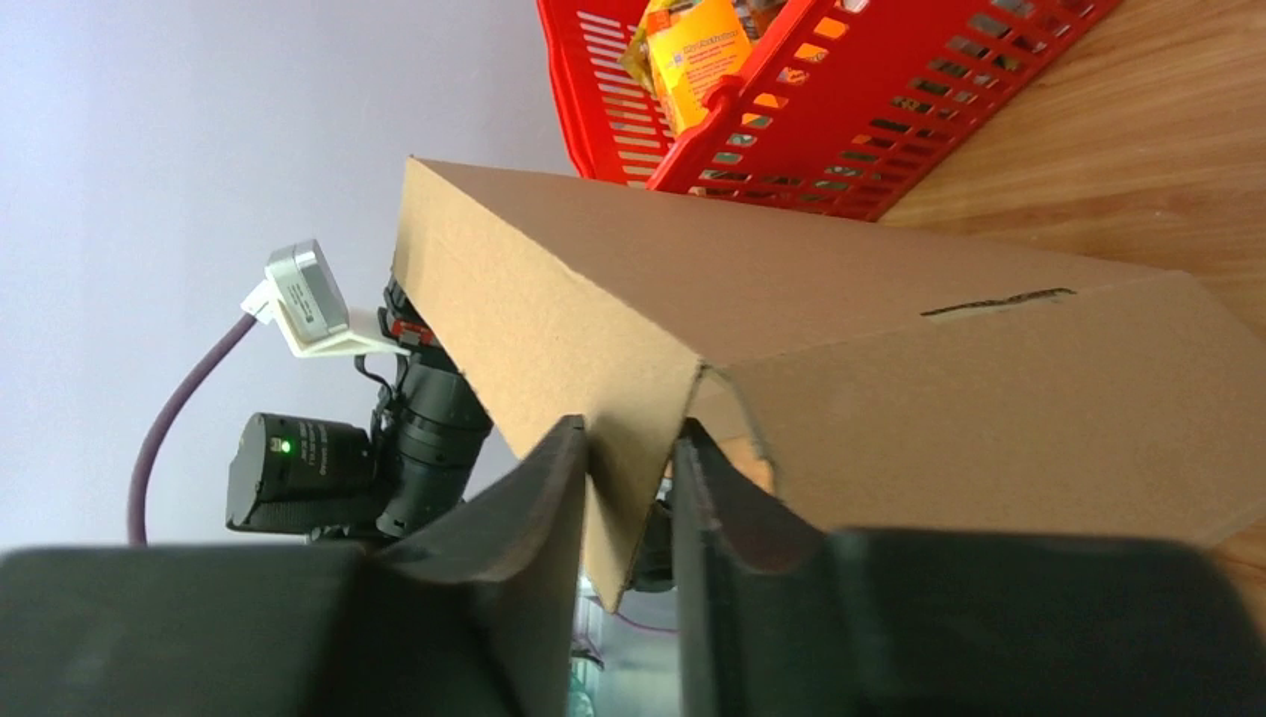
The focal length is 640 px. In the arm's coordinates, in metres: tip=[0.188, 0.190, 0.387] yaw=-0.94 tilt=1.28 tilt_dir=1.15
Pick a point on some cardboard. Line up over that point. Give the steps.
Cardboard: pixel (960, 381)
Going straight down, the gripper lands at: (1234, 422)
Offset right in the picture ≈ 0.040 m, after correcting for the viewing angle (in raw pixels, the point is left of the landing spot)
Offset up in the picture ≈ 0.011 m
Picture right, in the arm's axes = (cos(yaw), sin(yaw)) = (cos(-0.94), sin(-0.94)) = (0.590, -0.808)
Picture up, in the arm's axes = (-sin(yaw), cos(yaw)) = (0.808, 0.590)
Move = offset right × picture right + offset up × picture up = 0.040 × (0.590, -0.808) + 0.011 × (0.808, 0.590) = (0.032, -0.026) m
Goal = tip + move = (0.188, 0.190) + (0.032, -0.026) = (0.220, 0.164) m
Length of the move = √(0.032² + (-0.026)²) = 0.041 m
Lined up to begin with (within 0.02 m)? 0.041 ≥ 0.02, so no
